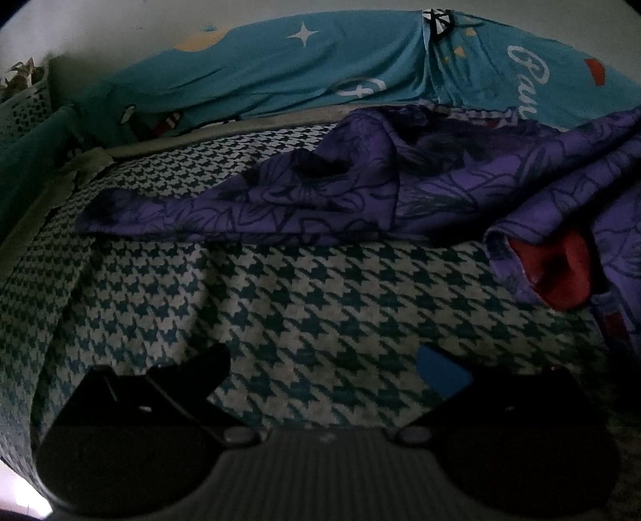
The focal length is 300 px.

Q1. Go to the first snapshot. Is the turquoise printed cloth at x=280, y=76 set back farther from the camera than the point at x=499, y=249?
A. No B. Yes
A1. B

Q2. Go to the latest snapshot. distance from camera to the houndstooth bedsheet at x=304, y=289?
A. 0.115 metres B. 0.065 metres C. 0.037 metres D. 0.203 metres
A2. D

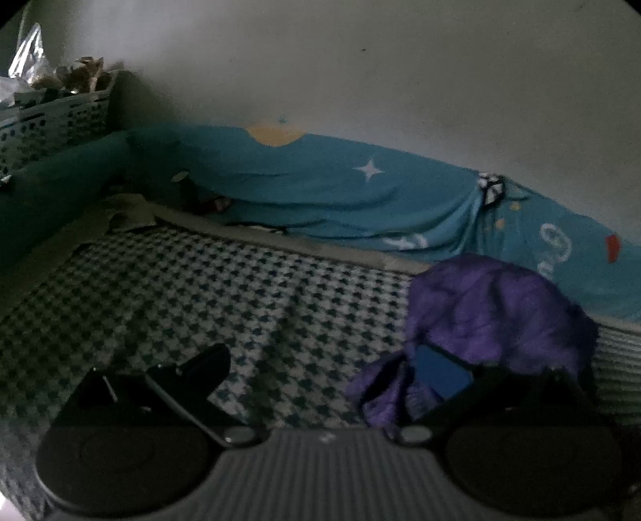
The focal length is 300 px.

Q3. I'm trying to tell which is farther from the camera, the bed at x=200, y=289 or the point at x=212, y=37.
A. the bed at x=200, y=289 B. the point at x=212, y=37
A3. B

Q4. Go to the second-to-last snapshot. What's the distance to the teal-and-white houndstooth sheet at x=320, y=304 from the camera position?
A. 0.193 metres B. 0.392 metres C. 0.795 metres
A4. A

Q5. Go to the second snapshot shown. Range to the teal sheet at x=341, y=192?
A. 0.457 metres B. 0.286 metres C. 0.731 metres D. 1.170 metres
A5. A

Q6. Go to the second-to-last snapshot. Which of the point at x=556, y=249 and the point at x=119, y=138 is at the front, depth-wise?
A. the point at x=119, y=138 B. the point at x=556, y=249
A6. B

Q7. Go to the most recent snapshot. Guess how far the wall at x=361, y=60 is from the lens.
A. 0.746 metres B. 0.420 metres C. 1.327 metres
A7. B

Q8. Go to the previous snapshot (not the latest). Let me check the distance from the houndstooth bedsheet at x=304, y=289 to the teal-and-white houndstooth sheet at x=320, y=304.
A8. 0.018 metres

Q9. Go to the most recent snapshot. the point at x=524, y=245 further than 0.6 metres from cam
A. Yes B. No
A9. B

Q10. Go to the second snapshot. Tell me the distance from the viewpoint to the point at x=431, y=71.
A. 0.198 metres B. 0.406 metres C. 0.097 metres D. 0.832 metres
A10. B

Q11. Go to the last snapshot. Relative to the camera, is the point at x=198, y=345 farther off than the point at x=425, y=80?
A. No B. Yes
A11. A

